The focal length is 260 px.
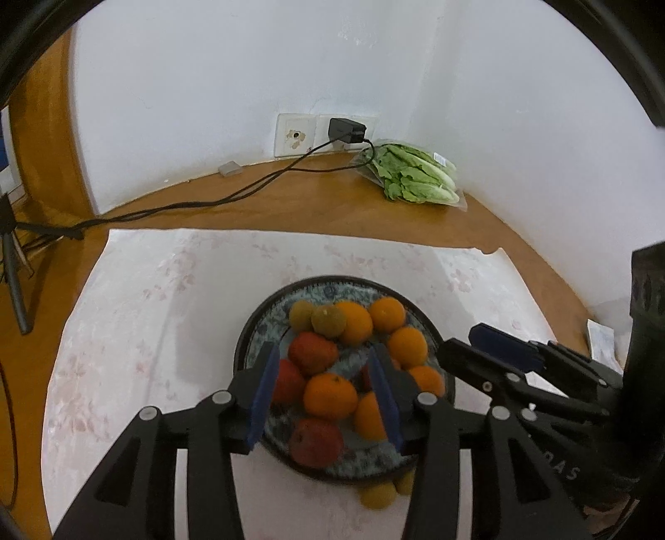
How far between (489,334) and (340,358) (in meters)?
0.114

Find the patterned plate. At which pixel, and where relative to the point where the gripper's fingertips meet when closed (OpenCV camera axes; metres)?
[266, 315], offset (-0.044, -0.010, 0.067)

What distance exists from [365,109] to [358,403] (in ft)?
1.884

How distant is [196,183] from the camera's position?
0.350m

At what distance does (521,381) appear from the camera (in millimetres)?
84

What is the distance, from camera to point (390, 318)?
19.8cm

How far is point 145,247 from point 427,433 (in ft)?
0.984

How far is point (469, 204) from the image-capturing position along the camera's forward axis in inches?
19.96

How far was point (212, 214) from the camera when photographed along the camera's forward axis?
30.0cm

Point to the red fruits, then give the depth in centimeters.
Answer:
(312, 353), 16.8 centimeters

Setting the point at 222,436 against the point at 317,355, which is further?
the point at 317,355

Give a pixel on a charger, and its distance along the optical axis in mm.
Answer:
(346,131), 421 mm

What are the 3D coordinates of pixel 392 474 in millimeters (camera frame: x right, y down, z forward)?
(46, 127, 130)

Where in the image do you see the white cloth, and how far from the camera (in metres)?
(125, 332), 0.170 metres

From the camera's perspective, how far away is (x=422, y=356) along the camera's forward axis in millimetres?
184

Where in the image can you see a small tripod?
(14, 266)

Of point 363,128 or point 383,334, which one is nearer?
point 383,334

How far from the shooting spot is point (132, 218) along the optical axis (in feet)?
0.875

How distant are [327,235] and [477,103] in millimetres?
541

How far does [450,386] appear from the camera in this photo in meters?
0.181

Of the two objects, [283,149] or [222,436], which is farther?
[283,149]

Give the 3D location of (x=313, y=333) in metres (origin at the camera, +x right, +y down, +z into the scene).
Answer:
(-0.007, 0.035, 0.179)
